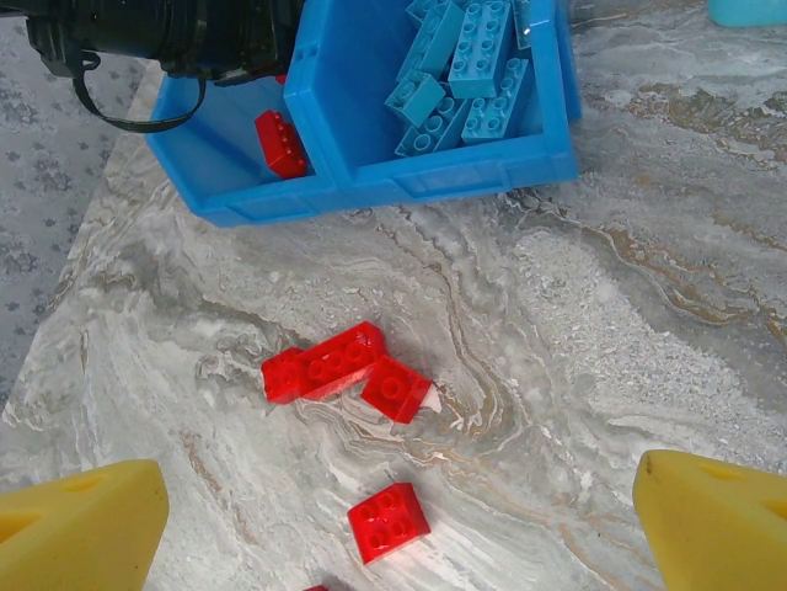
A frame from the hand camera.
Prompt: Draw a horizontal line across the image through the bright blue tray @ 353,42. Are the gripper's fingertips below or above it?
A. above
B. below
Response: B

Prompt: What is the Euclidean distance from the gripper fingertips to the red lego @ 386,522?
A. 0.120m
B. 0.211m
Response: B

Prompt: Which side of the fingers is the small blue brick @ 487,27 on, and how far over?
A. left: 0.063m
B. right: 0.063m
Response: B

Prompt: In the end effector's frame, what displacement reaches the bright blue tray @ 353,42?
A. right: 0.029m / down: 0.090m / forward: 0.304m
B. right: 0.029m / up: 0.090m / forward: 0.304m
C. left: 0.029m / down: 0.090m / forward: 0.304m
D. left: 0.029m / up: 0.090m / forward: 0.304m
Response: D

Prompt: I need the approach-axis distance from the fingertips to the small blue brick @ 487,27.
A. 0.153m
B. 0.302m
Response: B

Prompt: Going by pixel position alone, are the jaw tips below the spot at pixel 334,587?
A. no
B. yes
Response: A

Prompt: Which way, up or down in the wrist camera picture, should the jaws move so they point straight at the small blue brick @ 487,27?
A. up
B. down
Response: A

